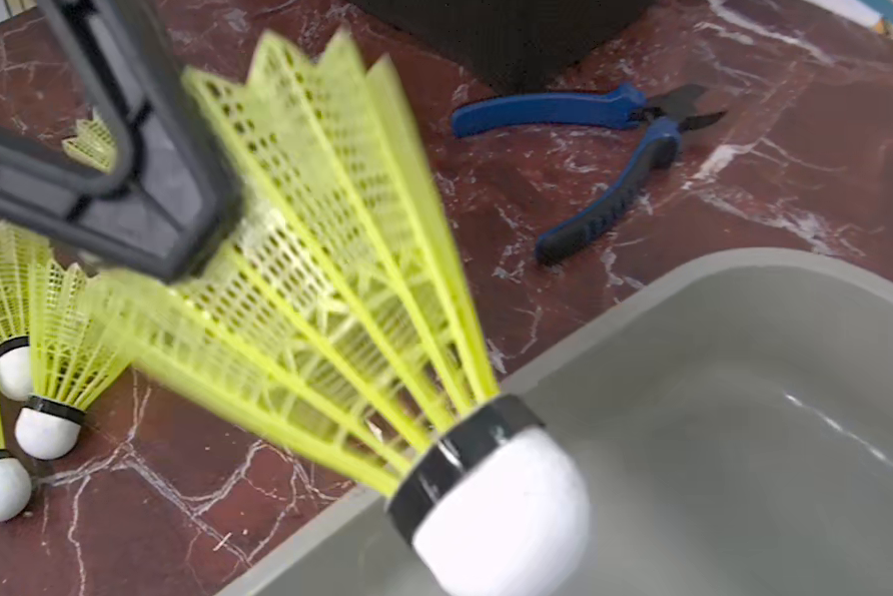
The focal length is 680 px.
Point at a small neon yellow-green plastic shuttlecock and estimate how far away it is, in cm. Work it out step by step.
Pixel: (320, 336)
Opposite edges: (193, 72), (404, 537)
Apparent size = √((404 - 193)² + (537 - 72)²) = 511 px
True size ≈ 6.7 cm
Depth = focal length · true size / apparent size = 680 · 6.7 / 511 = 8.9 cm
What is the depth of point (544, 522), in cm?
8.7
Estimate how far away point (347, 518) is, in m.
0.220
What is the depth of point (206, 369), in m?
0.101
